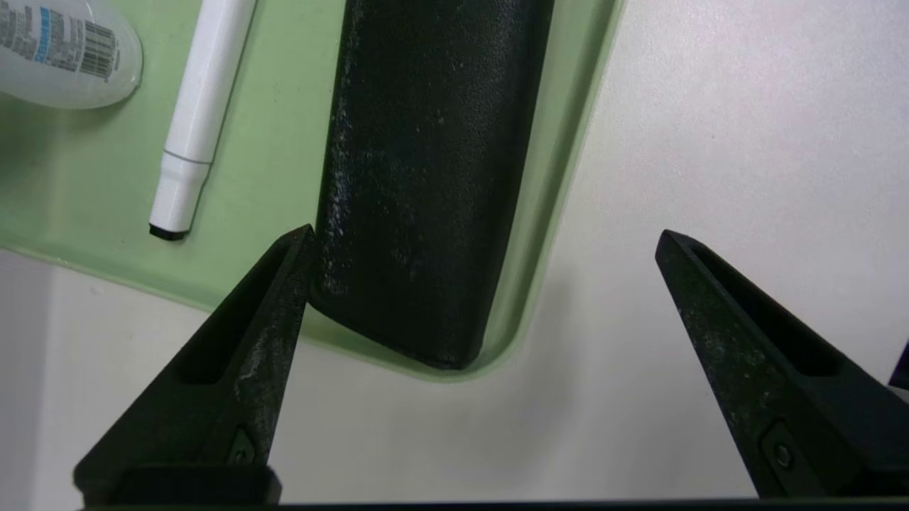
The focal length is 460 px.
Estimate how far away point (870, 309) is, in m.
0.170
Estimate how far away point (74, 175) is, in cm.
20.7
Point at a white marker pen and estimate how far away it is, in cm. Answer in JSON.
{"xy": [197, 153], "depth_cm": 18.4}
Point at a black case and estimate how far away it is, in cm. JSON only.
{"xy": [440, 59], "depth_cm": 14.1}
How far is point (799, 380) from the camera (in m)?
0.073
